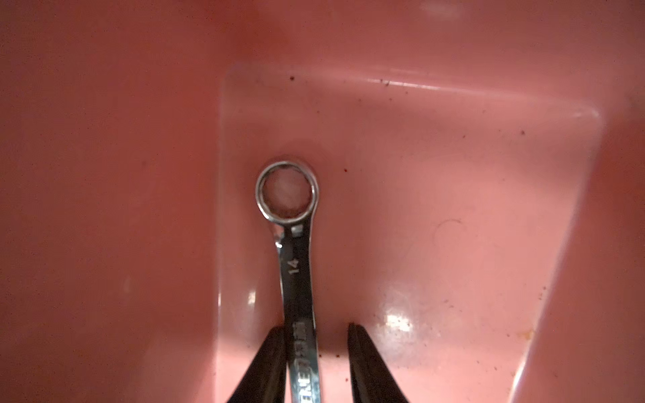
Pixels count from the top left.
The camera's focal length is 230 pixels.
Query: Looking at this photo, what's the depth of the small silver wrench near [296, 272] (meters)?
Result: 0.083 meters
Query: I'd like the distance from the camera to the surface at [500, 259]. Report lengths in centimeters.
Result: 8.5 centimeters
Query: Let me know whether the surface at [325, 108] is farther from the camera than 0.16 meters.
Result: No
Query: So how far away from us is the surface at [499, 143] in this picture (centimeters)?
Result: 7.8 centimeters
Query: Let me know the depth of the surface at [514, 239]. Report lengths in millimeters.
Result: 84 millimeters
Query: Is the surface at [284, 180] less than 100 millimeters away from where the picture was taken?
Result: Yes
